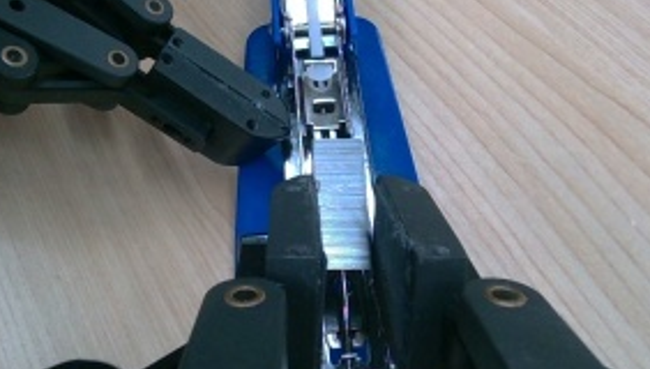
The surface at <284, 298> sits 6.7 centimeters from the camera.
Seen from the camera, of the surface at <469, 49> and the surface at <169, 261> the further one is the surface at <469, 49>.
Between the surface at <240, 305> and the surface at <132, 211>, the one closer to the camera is the surface at <240, 305>.
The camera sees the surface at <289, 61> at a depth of 15.4 centimeters.
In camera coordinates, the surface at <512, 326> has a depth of 6.3 centimeters.
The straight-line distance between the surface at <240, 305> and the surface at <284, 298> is 0.6 centimeters.
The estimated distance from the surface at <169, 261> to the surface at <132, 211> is 2.2 centimeters.
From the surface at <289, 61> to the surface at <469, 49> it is 7.6 centimeters.
